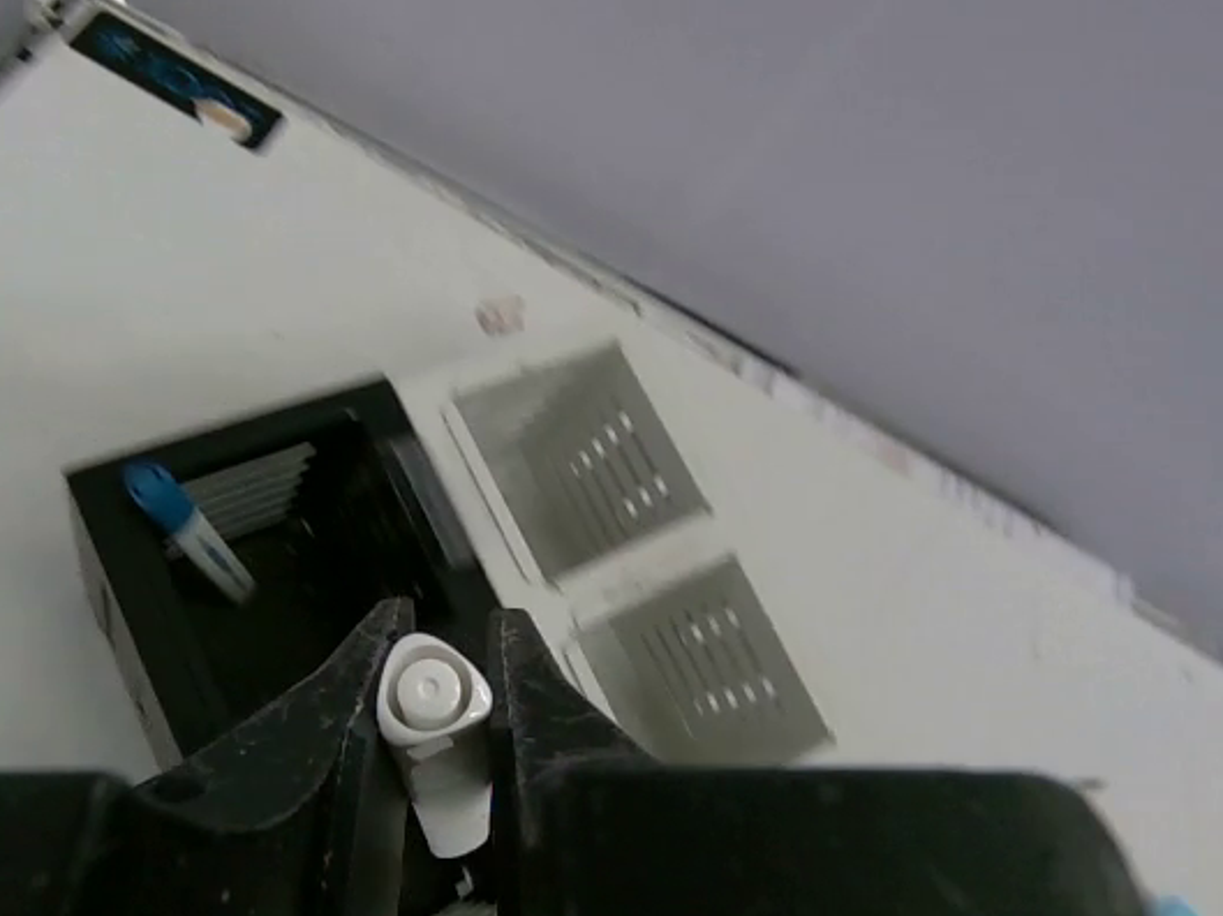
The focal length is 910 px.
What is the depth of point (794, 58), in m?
0.410
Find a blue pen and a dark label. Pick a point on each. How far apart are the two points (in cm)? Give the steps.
Blue pen: at (151, 486), depth ≈ 25.6 cm
Dark label: at (121, 47), depth ≈ 47.0 cm
Difference in the image plane ≈ 25.7 cm
Depth difference = 47.0 - 25.6 = 21.4 cm
Total distance = √(difference in the image plane² + depth difference²) = √(25.7² + 21.4²) = 33.4 cm
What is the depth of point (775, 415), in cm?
54.4
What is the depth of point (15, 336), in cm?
40.1
